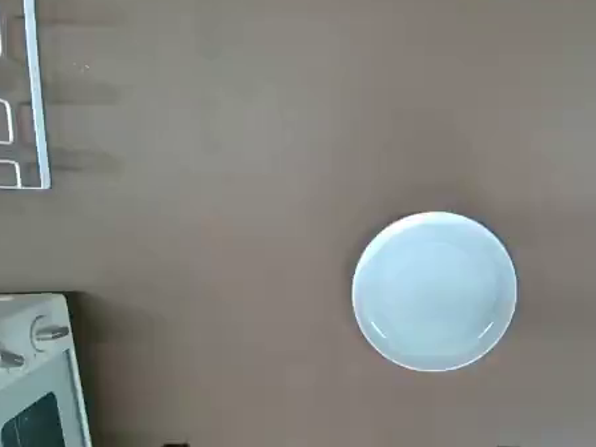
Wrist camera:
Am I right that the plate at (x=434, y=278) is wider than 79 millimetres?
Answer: Yes
